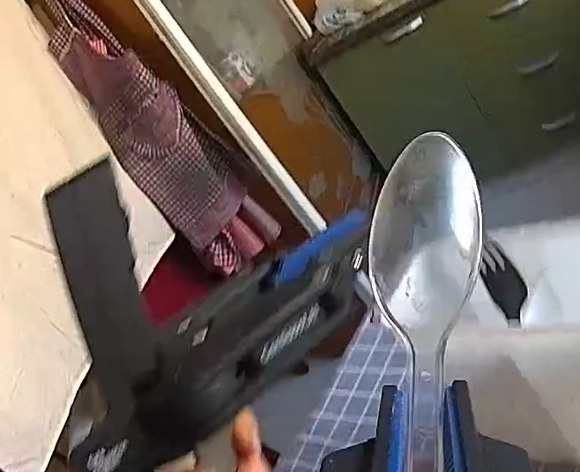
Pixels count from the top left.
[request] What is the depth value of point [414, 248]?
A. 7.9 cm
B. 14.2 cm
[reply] B.
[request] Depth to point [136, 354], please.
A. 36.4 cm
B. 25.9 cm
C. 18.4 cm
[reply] C.
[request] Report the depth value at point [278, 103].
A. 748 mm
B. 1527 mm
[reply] B.
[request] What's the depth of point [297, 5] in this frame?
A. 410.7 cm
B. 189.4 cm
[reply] B.
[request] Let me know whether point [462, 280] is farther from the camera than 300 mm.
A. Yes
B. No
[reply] B.
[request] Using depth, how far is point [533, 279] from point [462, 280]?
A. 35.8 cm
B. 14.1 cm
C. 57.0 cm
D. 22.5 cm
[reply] B.
